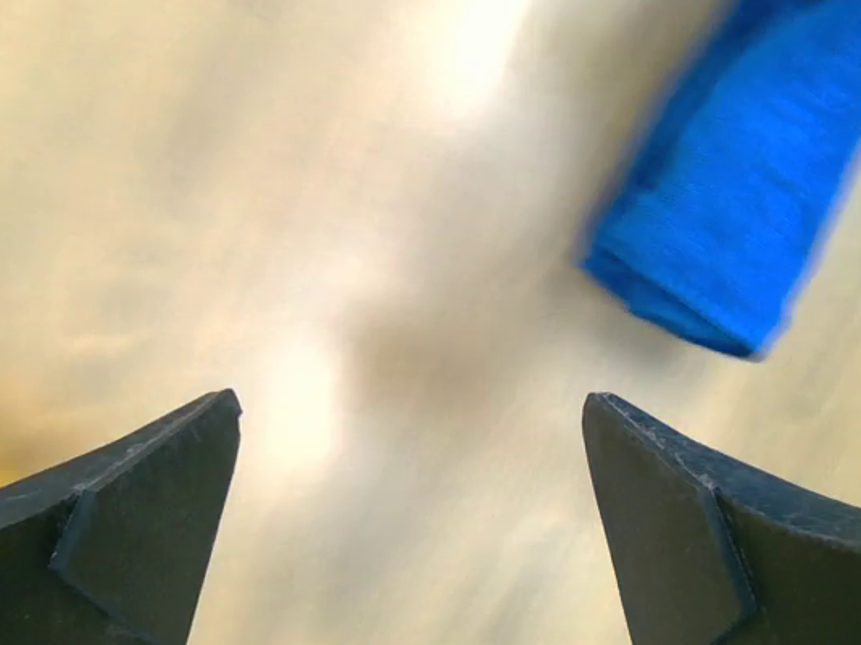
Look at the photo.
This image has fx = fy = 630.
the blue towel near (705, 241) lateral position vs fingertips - 9.7cm to the right
